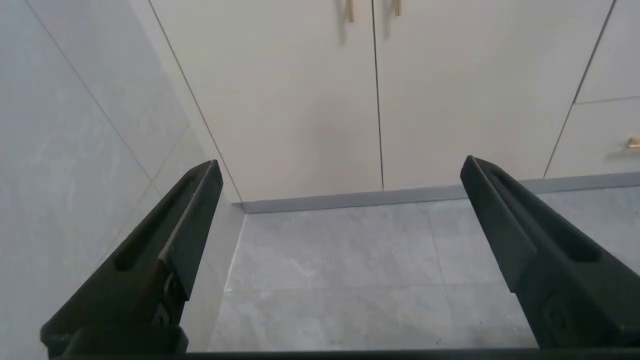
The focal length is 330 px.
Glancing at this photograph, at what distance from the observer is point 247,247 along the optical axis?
988 mm

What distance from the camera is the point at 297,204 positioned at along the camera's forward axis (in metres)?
1.05

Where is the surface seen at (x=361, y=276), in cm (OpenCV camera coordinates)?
(11.3, 24.4, 86.4)

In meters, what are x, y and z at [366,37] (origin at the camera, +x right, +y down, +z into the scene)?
(0.092, -0.284, 0.630)

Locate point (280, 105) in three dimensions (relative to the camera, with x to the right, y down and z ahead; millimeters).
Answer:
(-87, -178, 740)

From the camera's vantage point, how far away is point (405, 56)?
2.138 feet

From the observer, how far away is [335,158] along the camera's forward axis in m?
0.85

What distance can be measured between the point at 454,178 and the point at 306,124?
42.6 centimetres

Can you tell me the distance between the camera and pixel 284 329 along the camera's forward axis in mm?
787

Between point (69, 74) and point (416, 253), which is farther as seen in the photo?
point (416, 253)

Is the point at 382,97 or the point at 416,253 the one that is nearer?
the point at 382,97

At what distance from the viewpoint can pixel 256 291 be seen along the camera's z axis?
87.2 cm

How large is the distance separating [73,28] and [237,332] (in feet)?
2.27

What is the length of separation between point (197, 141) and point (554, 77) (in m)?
0.81

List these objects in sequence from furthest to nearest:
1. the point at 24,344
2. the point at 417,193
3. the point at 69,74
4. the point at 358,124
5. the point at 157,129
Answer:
the point at 417,193, the point at 358,124, the point at 157,129, the point at 69,74, the point at 24,344

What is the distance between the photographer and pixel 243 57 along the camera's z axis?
2.177 ft

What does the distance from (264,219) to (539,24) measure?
0.86 m

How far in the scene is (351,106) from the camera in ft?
2.42

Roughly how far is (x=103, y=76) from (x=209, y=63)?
0.21 metres

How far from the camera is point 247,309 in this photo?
0.84m

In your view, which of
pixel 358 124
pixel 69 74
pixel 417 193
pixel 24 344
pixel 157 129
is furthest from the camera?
pixel 417 193

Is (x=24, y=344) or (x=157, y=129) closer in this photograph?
(x=24, y=344)

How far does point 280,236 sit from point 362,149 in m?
0.38
